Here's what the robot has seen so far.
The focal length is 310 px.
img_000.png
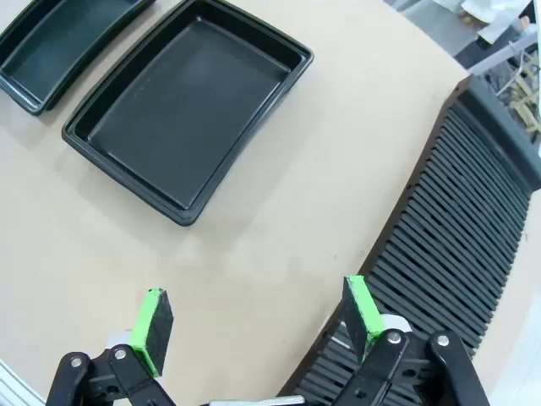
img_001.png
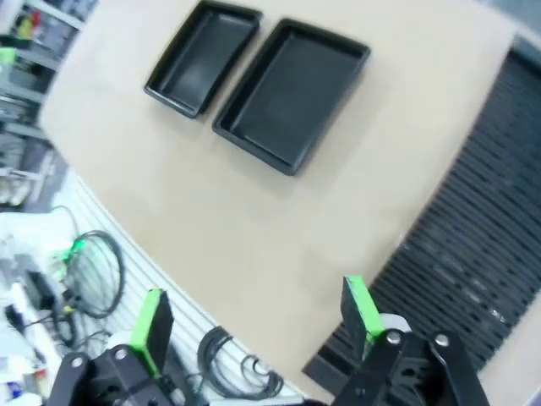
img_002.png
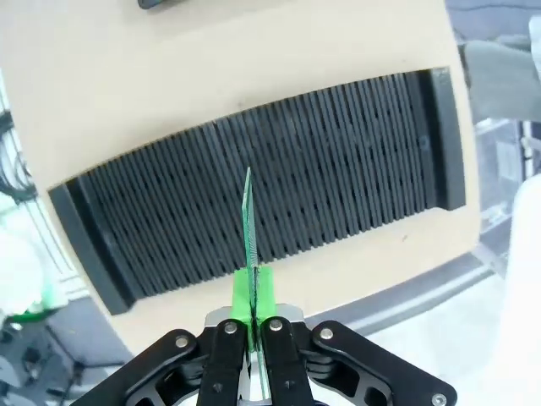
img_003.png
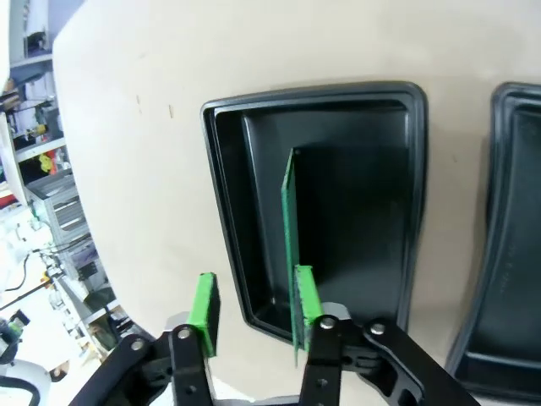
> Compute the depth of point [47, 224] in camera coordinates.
Approx. 167.1 cm.
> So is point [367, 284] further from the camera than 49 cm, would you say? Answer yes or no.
No.
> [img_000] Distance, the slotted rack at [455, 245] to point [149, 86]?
Approx. 33.3 cm.
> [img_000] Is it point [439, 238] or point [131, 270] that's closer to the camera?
Point [131, 270].
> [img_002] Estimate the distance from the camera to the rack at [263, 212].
Approx. 35.0 cm.
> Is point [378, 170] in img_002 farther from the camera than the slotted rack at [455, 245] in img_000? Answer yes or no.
Yes.
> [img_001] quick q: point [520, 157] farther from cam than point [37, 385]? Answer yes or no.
No.
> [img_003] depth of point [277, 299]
Approx. 26.3 cm.
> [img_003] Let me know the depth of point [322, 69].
Approx. 16.5 cm.
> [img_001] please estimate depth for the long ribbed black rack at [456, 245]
Approx. 28.7 cm.
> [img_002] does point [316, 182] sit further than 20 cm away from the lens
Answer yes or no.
Yes.
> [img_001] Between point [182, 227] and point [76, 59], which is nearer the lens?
Point [182, 227].
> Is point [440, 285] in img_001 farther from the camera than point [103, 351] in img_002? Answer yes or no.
No.
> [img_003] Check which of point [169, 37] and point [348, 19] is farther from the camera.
Point [169, 37].
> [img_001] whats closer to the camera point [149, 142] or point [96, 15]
Point [149, 142].
